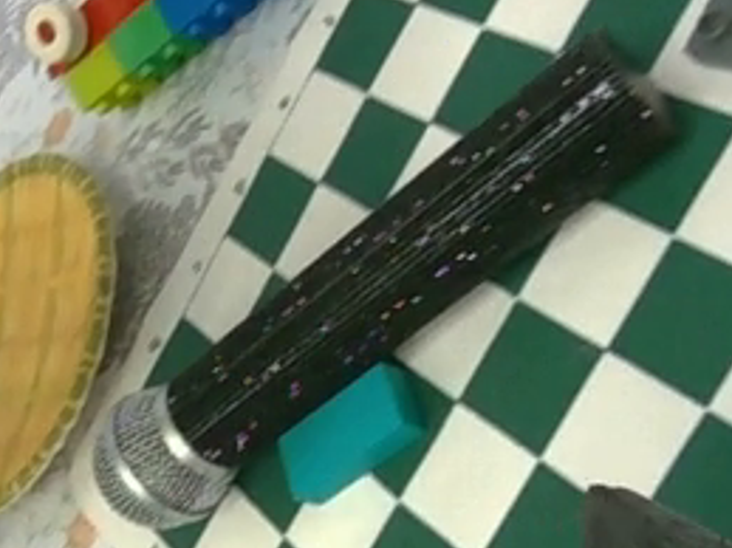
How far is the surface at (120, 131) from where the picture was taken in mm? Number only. 578
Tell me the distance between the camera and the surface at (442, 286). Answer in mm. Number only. 380
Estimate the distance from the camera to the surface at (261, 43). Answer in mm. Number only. 522
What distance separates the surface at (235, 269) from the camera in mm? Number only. 483
